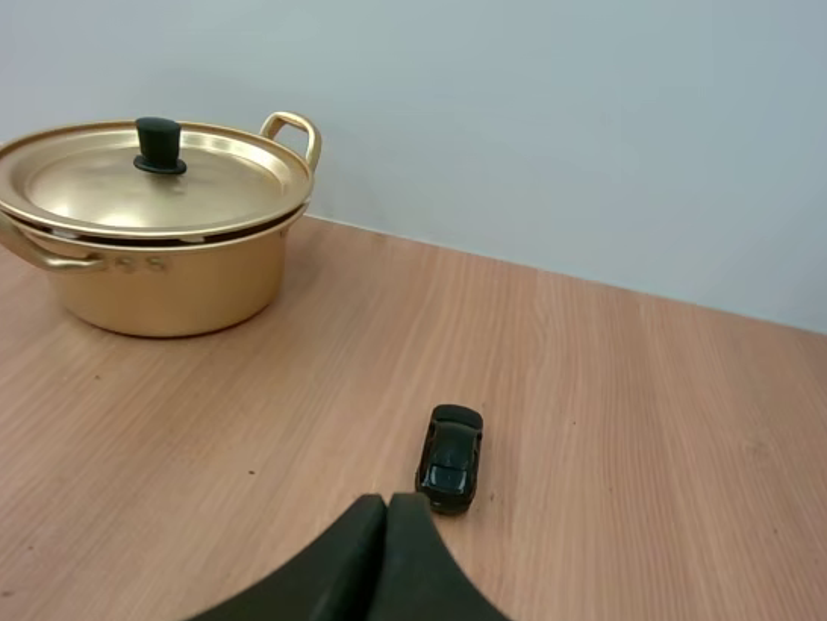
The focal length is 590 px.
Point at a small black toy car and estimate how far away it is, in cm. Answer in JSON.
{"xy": [452, 458], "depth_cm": 27.0}
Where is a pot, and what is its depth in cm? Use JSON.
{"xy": [149, 240], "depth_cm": 28.1}
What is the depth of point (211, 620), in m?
0.064
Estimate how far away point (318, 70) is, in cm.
42.1
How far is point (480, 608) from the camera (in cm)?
7.2
